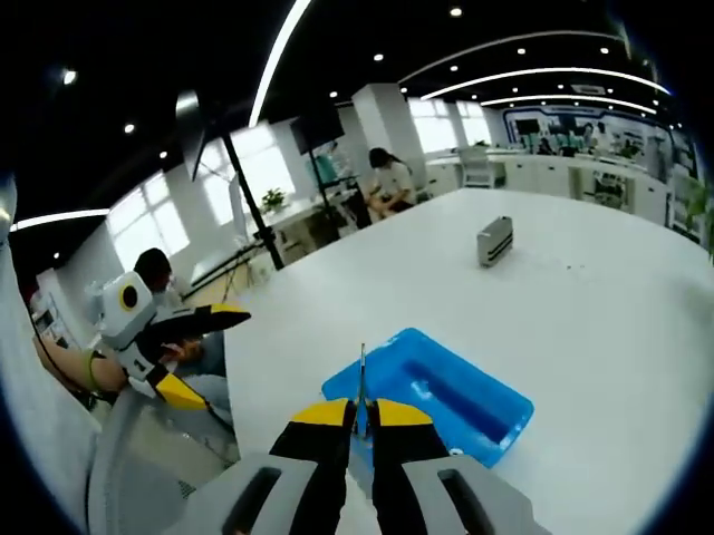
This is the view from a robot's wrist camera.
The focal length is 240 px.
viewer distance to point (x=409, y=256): 53.6 cm
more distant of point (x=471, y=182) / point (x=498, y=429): point (x=471, y=182)
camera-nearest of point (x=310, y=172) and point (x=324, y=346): point (x=324, y=346)
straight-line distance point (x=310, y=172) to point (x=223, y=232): 255.0 cm
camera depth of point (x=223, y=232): 349.4 cm
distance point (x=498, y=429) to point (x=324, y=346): 27.2 cm
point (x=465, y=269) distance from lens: 42.2 cm
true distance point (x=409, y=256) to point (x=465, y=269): 14.8 cm
